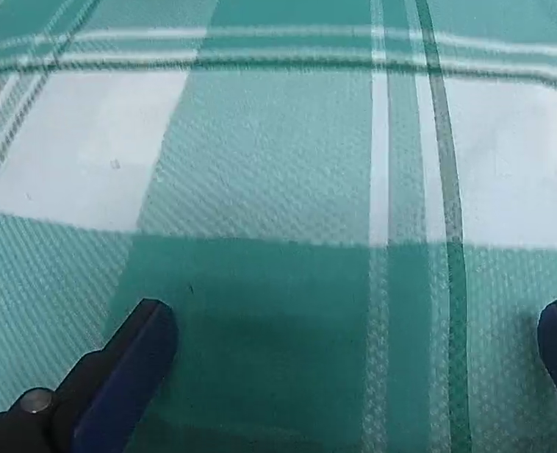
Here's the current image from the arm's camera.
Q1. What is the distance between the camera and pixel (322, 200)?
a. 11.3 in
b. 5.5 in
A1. b

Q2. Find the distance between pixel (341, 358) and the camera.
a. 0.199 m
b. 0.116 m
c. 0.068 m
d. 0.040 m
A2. b

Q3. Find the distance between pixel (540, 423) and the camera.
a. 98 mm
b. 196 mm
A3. a

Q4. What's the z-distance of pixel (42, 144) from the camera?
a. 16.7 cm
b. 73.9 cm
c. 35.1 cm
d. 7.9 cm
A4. a

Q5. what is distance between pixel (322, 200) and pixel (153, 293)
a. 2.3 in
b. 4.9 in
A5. a

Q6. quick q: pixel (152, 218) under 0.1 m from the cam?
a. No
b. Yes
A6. a

